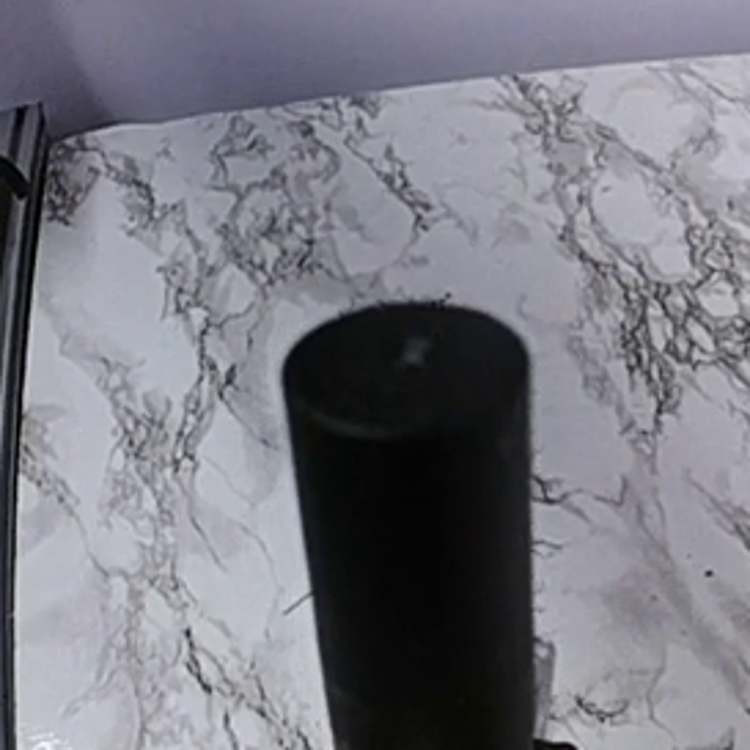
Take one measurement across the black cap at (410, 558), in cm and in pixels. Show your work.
True size ≈ 1.3 cm
Endpoints: (309, 561), (529, 556)
Size in pixels = √((529 − 309)² + (561 − 556)²) = 220 px
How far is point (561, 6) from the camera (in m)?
0.761
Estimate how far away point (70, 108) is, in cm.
68.5
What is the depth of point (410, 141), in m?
0.631
